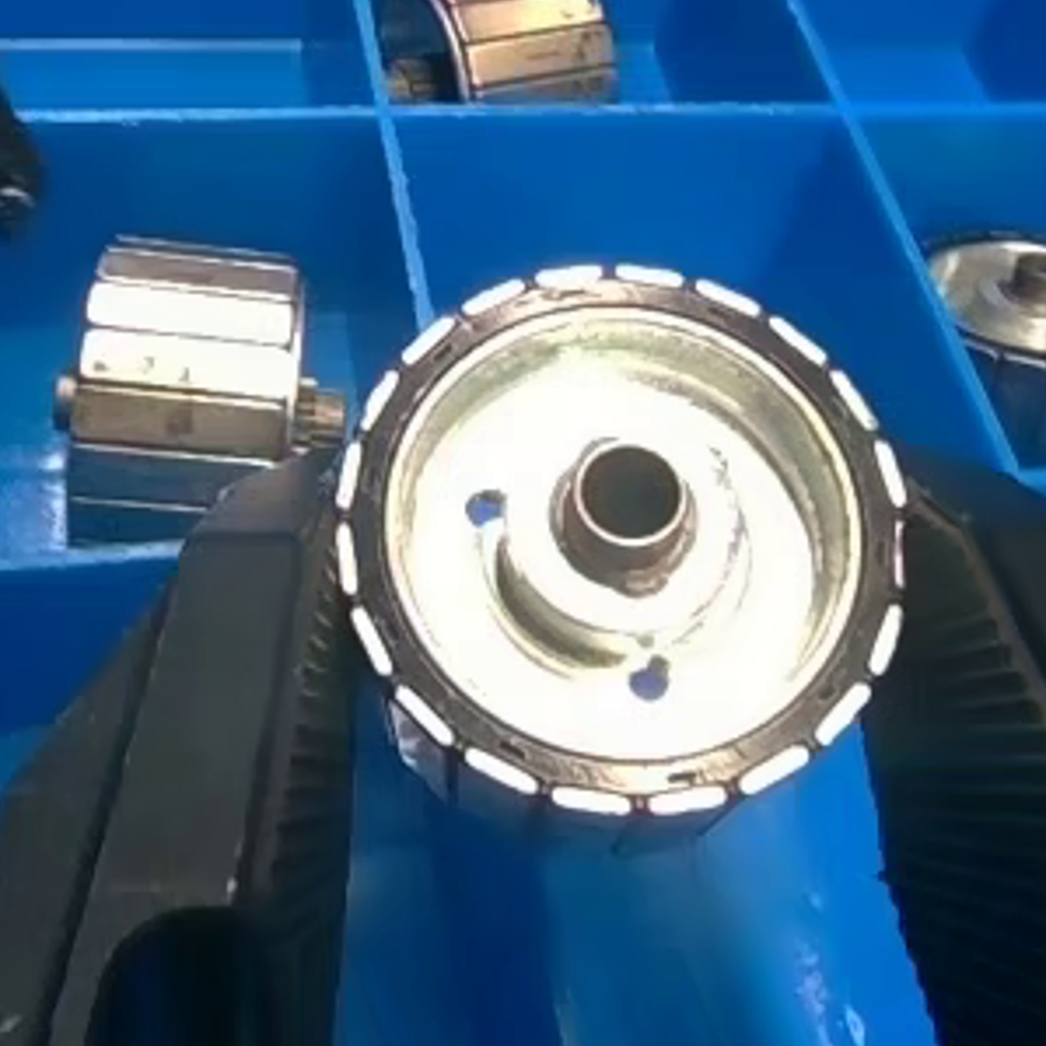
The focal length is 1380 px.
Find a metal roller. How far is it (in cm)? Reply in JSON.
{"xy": [617, 498], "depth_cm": 8.6}
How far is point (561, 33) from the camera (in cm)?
16.3
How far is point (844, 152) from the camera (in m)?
0.158
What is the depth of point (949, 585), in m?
0.080
